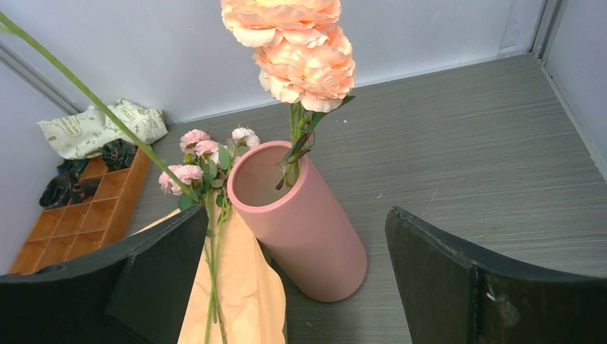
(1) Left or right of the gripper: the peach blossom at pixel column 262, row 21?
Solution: left
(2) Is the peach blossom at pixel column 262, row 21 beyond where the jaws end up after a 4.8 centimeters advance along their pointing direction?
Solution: yep
